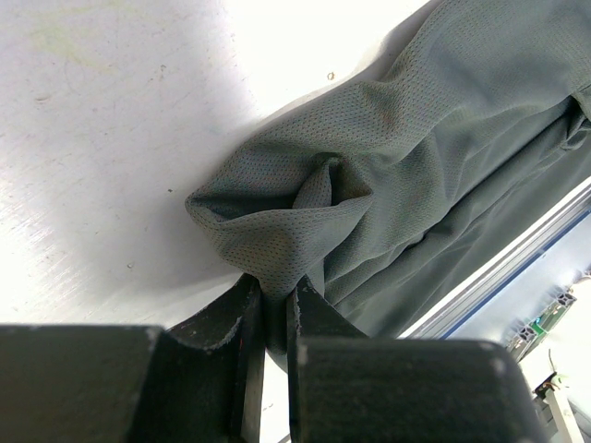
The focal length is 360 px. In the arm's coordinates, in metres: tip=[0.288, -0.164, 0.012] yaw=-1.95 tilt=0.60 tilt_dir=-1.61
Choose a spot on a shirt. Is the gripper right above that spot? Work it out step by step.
Shirt: at (416, 138)
Where the gripper would land: (272, 258)
Error right in the image ≈ 0.053 m
Error up in the image ≈ 0.048 m
Image right, in the arm's axes = (cos(yaw), sin(yaw)) = (cos(-1.95), sin(-1.95)) = (-0.370, -0.929)
Image up, in the arm's axes = (-sin(yaw), cos(yaw)) = (0.929, -0.370)
Move = error right * image right + error up * image up = 0.053 * (-0.370, -0.929) + 0.048 * (0.929, -0.370) = (0.025, -0.067) m
Goal = tip + move = (0.288, -0.164) + (0.025, -0.067) = (0.313, -0.231) m
Length of the move = sqrt(0.025^2 + (-0.067)^2) = 0.072 m
Lined up (within 0.02 m)? 0.072 >= 0.02, so no
